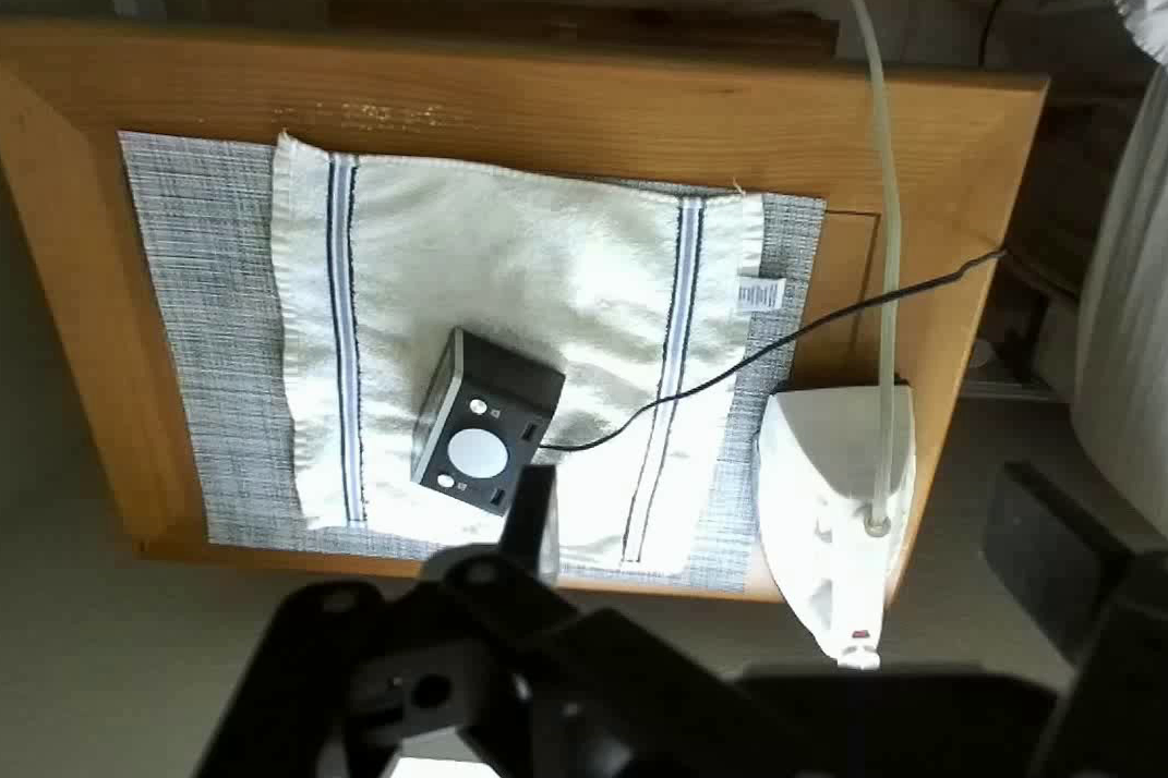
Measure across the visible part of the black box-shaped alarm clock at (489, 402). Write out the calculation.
Physical span: about 10.7 cm
Endpoints: (449, 494), (512, 351)
Span in pixels = sqrt((512 - 449)^2 + (494 - 351)^2) = 156 px
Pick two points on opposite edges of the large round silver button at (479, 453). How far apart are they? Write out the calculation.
Physical span: about 3.9 cm
Endpoints: (450, 439), (504, 466)
Span in pixels = sqrt((504 - 450)^2 + (466 - 439)^2) = 60 px
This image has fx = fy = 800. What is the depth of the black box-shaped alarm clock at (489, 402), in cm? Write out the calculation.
Depth = focal length * physical span / span in pixels = 800 * 10.7 / 156 = 54.9 cm
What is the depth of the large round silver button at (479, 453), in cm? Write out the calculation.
Depth = focal length * physical span / span in pixels = 800 * 3.9 / 60 = 52.0 cm
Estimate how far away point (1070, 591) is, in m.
0.131
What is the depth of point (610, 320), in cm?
54.8
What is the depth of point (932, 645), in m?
0.779
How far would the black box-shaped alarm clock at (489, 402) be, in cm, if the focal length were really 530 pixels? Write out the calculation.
Depth = focal length * physical span / span in pixels = 530 * 10.7 / 156 = 36.4 cm
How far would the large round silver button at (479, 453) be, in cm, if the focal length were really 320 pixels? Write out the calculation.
Depth = focal length * physical span / span in pixels = 320 * 3.9 / 60 = 20.8 cm
